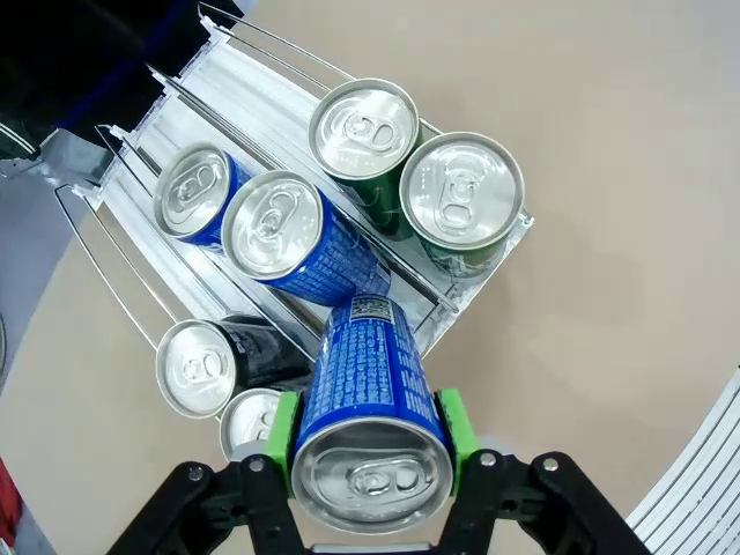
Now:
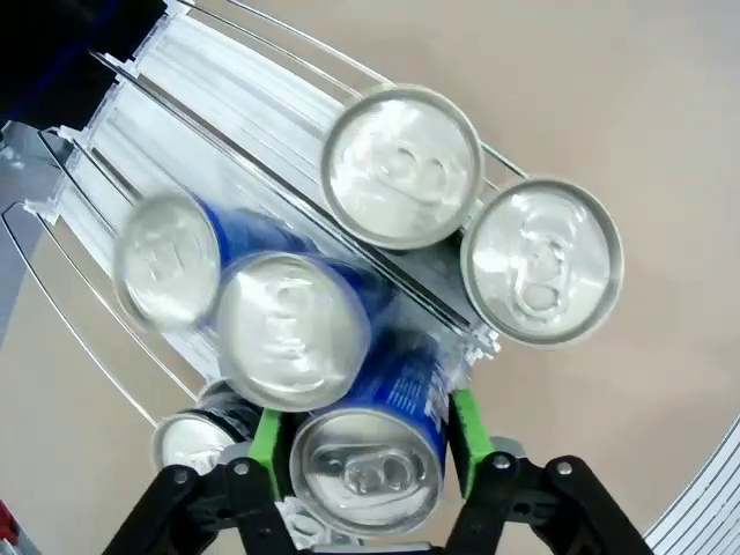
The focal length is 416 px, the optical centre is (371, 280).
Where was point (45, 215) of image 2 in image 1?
[90, 200]
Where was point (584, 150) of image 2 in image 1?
[546, 154]
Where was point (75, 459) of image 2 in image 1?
[86, 420]
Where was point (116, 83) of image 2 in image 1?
[163, 95]
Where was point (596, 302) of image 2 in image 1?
[504, 220]
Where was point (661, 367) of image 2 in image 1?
[625, 346]
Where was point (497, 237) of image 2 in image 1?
[426, 175]
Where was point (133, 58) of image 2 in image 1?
[179, 76]
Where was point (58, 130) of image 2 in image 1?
[110, 128]
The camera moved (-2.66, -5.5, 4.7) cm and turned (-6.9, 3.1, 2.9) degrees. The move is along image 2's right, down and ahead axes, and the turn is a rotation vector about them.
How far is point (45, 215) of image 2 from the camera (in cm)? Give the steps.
Match in image 1: (90, 200)
Lens distortion: too large to triangulate
Depth ≈ 30.5 cm
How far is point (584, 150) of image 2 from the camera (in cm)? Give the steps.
Match in image 1: (546, 154)
Lens distortion: too large to triangulate
Depth ≈ 24.6 cm
